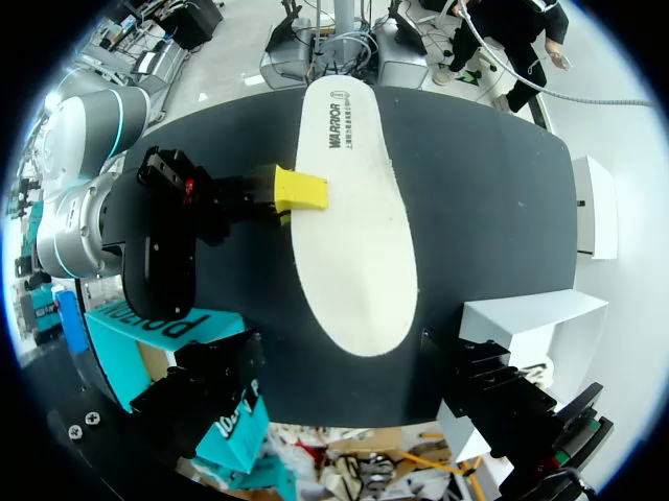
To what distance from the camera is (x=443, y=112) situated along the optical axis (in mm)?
302

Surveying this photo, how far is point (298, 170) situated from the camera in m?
0.151

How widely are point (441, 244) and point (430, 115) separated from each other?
0.750 ft

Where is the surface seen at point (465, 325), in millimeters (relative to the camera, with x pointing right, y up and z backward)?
(220, -120, -331)

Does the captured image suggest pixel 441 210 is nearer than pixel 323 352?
Yes

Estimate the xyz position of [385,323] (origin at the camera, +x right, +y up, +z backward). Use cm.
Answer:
(3.0, -4.4, -14.2)

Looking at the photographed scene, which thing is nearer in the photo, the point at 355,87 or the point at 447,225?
the point at 355,87

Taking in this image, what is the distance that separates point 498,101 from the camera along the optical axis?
3.014 feet

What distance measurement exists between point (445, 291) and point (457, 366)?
0.304 m

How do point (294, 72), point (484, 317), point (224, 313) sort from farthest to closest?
1. point (294, 72)
2. point (224, 313)
3. point (484, 317)

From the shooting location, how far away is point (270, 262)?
1.123 feet

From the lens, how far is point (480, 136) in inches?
11.98

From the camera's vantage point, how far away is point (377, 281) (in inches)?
5.69

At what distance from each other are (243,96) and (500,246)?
56.59 inches

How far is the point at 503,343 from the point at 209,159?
554 millimetres

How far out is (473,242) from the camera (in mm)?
327

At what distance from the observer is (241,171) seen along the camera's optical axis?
32.7cm

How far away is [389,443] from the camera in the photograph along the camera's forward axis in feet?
3.856

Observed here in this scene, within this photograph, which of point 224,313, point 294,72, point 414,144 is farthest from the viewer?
point 294,72

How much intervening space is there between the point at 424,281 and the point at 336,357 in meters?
0.199

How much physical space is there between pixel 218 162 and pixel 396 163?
0.306 metres

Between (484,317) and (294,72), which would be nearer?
(484,317)

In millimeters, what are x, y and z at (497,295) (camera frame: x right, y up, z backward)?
(294, -74, -336)
